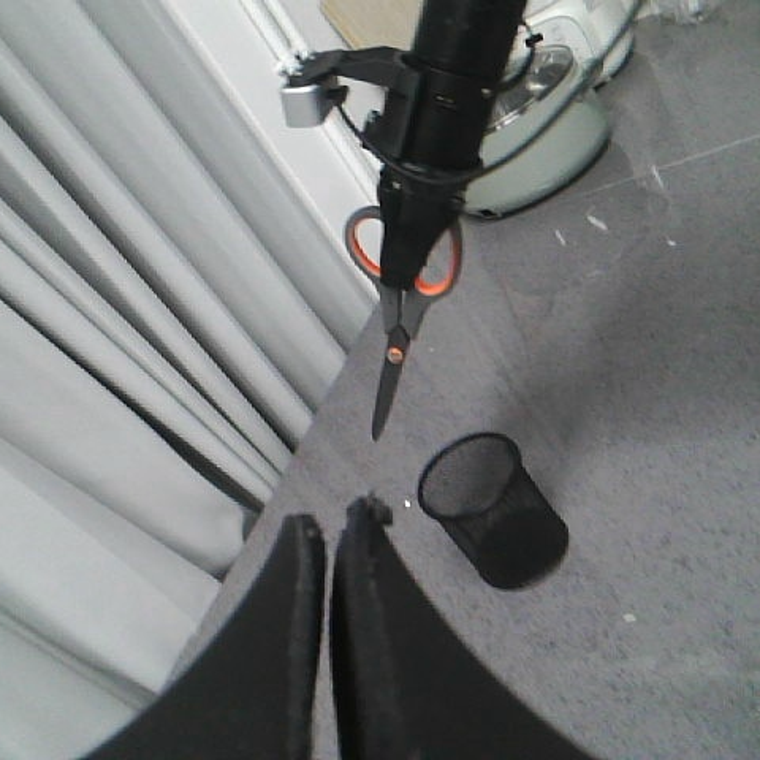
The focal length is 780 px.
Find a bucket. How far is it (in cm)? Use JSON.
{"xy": [496, 510], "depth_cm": 57.5}
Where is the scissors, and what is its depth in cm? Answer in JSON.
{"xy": [391, 350], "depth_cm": 55.2}
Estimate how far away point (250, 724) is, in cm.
6.4
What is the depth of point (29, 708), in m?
0.670
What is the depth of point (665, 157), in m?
1.011
